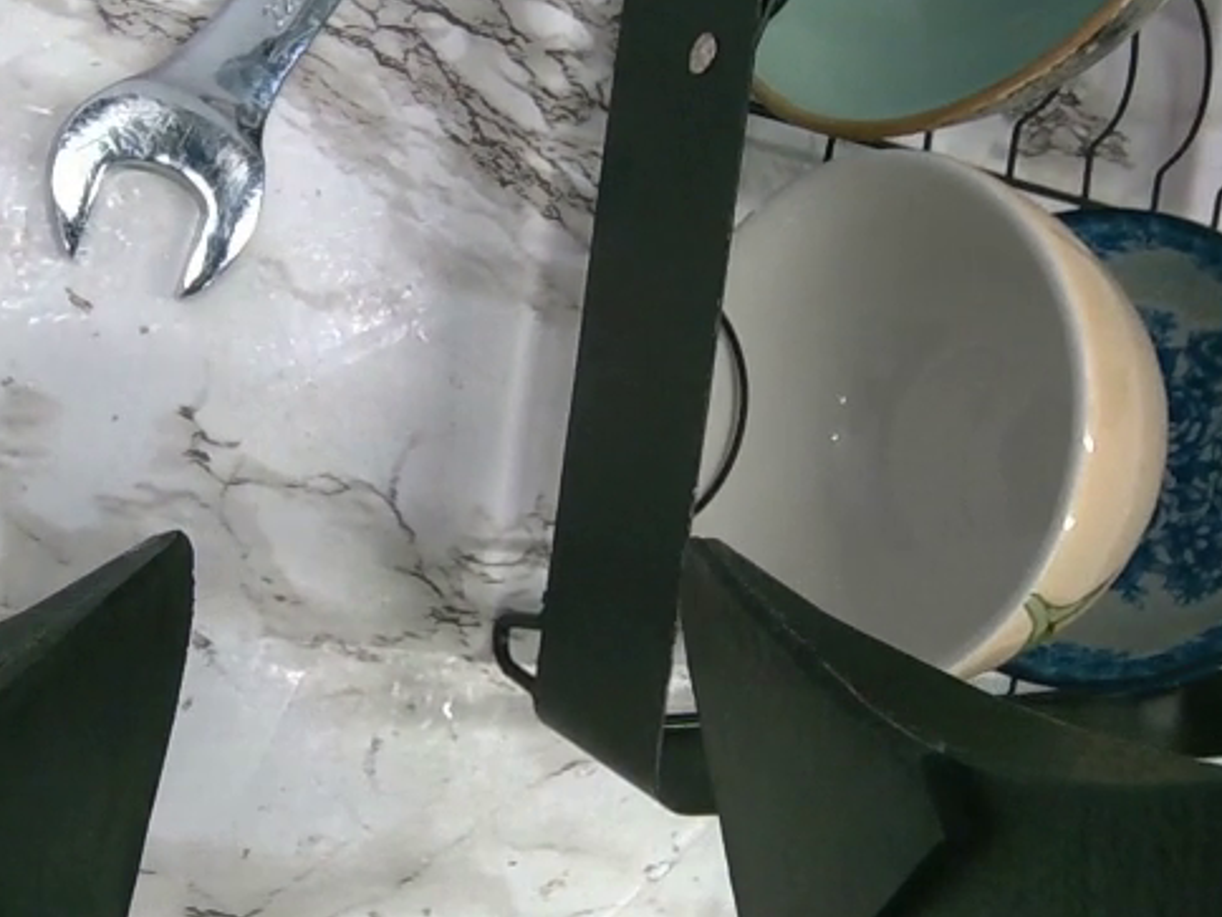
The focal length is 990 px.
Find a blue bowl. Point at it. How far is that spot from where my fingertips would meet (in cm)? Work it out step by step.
Where the fingertips would meet: at (435, 559), depth ≈ 14.9 cm
Blue bowl: at (1192, 599), depth ≈ 22.1 cm
Forward = object depth - fingertip depth = 22.1 - 14.9 = 7.2 cm
Right of the fingertips ≈ 16.7 cm
Down from the fingertips ≈ 1.9 cm
Distance = √(forward² + right² + down²) = √(7.2² + 16.7² + 1.9²) = 18.3 cm
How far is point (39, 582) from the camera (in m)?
0.21
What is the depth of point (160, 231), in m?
0.22
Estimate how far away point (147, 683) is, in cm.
12.8
